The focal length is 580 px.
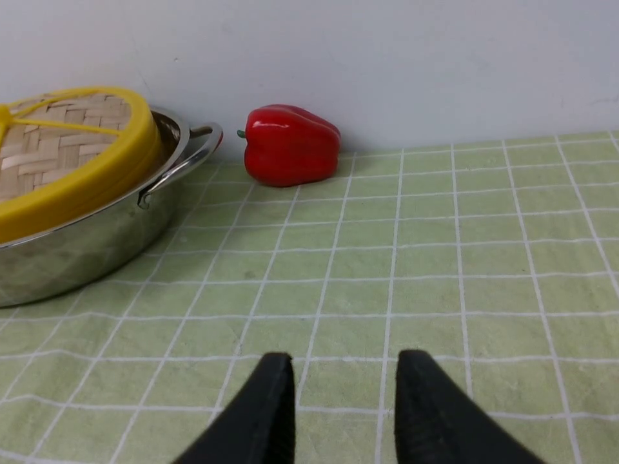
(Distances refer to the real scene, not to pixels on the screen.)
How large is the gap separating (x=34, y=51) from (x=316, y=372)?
1.403ft

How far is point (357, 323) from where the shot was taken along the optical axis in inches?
14.45

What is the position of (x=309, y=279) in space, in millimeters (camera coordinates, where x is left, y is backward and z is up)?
(0, -414, -34)

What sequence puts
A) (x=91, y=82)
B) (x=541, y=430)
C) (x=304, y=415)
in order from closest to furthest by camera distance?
(x=541, y=430) → (x=304, y=415) → (x=91, y=82)

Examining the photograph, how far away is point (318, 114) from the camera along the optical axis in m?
0.561

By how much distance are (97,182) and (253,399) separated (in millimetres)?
360

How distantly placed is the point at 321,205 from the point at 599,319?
0.240 metres

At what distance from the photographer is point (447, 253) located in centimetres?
41.3

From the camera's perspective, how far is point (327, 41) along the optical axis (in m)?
0.519

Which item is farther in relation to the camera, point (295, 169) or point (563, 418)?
point (295, 169)

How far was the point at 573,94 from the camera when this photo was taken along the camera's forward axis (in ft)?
1.692

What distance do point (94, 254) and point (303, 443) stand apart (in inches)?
8.58

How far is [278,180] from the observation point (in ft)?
1.734

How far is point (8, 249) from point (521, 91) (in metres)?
0.429

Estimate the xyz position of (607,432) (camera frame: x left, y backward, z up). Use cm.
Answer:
(-14.1, -27.4, -9.5)

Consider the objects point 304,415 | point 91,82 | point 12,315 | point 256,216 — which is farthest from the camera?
point 91,82

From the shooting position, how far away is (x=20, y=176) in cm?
46.3

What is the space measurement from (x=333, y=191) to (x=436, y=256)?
0.139 m

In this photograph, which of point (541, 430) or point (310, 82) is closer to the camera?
point (541, 430)

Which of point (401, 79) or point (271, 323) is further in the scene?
point (401, 79)

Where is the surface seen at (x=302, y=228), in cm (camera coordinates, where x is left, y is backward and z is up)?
(0.6, -47.4, 0.3)

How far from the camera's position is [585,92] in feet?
1.685

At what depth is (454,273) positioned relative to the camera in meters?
0.393
